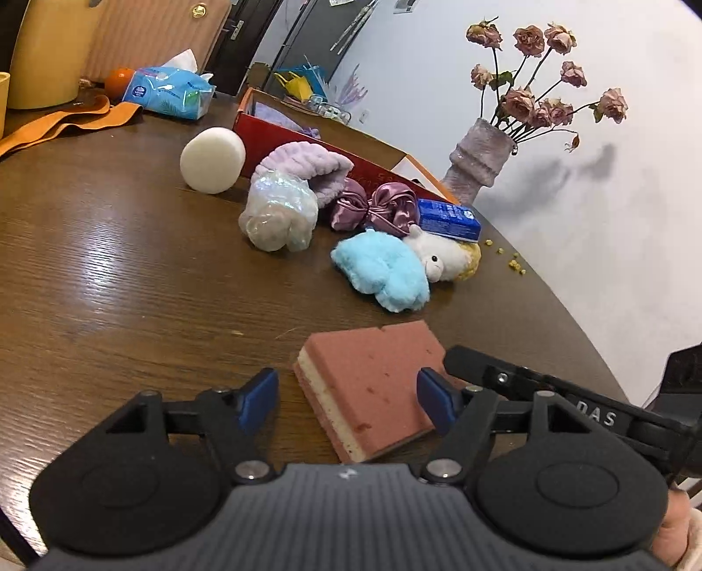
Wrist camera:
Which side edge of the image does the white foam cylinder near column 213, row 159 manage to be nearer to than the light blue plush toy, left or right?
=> left
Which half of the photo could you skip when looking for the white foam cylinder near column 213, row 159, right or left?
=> right
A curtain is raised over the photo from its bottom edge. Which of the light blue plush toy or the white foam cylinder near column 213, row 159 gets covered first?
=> the light blue plush toy
